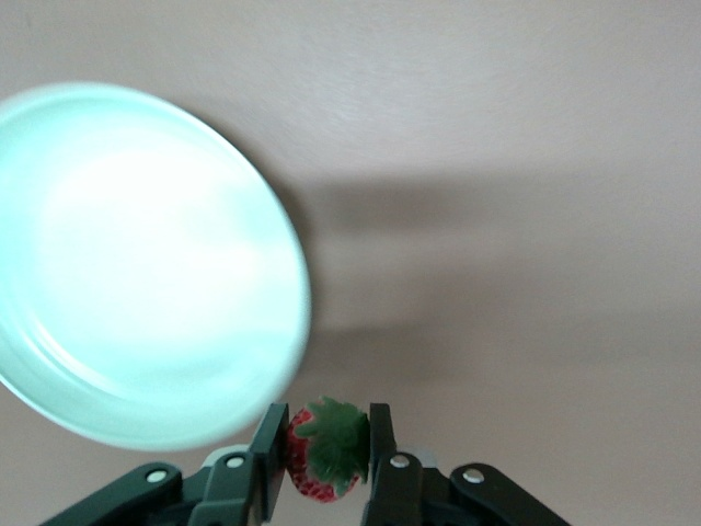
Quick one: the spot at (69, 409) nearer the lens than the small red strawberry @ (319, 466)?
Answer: no
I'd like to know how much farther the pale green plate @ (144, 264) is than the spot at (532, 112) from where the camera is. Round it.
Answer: The pale green plate @ (144, 264) is farther by 3cm.
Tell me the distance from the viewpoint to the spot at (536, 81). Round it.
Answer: Around 20cm.
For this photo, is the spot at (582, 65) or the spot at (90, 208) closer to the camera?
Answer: The spot at (582, 65) is closest.
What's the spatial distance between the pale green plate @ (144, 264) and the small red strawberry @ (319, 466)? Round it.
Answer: ~16cm
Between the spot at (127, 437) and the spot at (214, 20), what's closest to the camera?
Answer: the spot at (214, 20)
